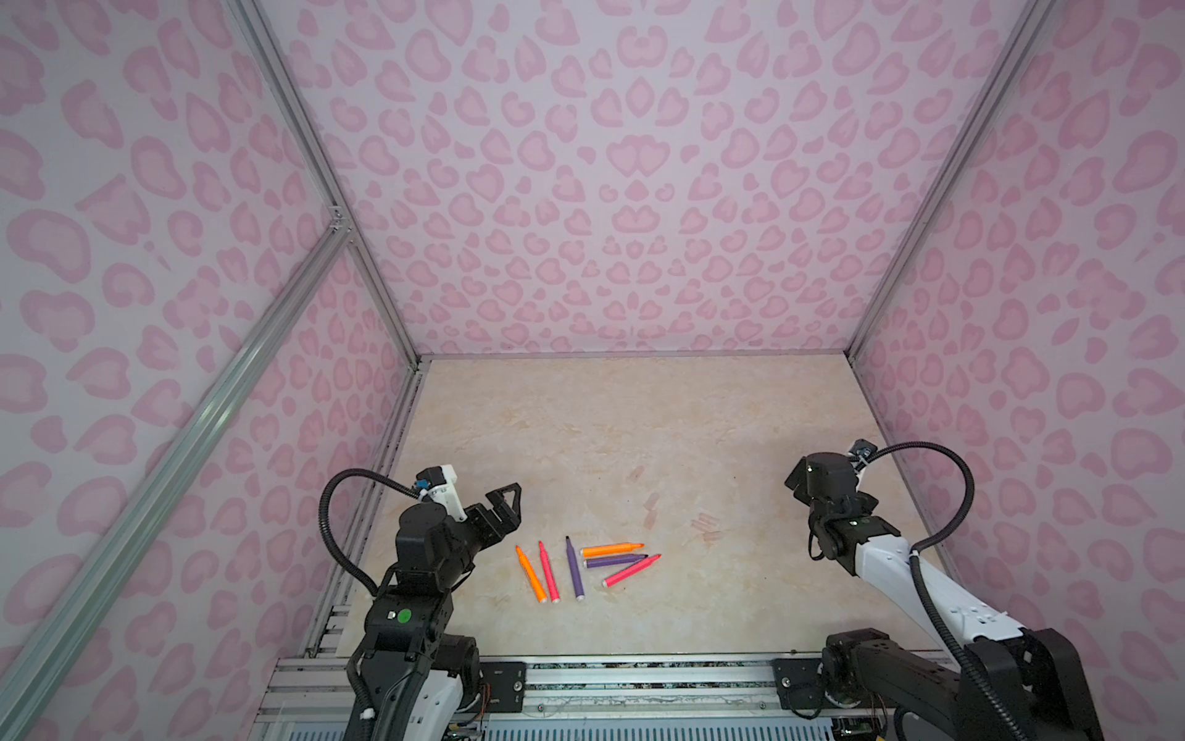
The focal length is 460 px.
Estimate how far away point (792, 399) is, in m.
1.138
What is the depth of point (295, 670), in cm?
78.0
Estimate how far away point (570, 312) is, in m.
1.167
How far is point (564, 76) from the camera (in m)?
0.792
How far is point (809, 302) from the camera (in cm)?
114.6
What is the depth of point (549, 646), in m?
0.799
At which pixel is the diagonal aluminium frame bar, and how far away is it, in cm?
(165, 486), 54.8 cm
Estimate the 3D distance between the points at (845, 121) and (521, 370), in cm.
87.3
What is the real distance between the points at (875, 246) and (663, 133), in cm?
54.3
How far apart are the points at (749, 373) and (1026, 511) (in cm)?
59.5
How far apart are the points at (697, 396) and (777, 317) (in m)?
0.292
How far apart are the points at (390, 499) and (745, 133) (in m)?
1.017
